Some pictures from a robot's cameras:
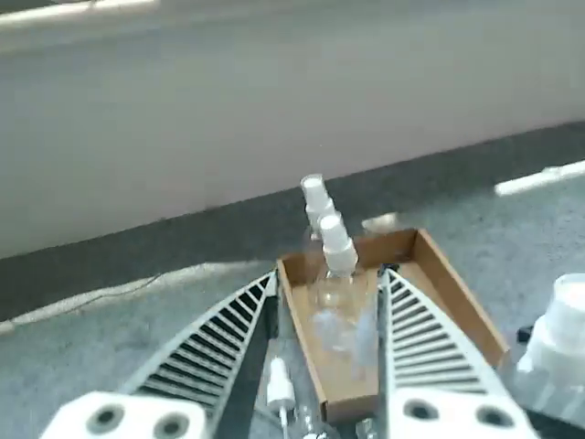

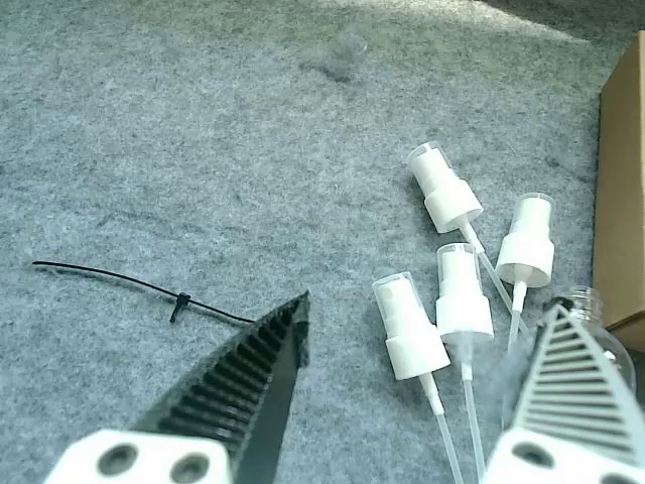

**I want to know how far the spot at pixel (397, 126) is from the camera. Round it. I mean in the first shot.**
54 centimeters

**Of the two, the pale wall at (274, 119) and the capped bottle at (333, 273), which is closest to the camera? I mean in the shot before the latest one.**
the capped bottle

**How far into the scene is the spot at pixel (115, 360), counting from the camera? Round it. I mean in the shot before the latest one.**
38 centimeters

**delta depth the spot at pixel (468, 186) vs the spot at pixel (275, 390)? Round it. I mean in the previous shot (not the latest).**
20 centimeters

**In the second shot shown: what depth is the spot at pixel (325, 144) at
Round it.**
25 centimeters

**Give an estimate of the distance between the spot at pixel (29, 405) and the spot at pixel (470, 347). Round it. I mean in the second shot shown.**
19 centimeters

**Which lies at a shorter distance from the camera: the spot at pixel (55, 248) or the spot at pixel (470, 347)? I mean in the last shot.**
the spot at pixel (470, 347)

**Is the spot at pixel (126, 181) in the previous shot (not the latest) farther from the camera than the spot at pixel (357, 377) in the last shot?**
yes

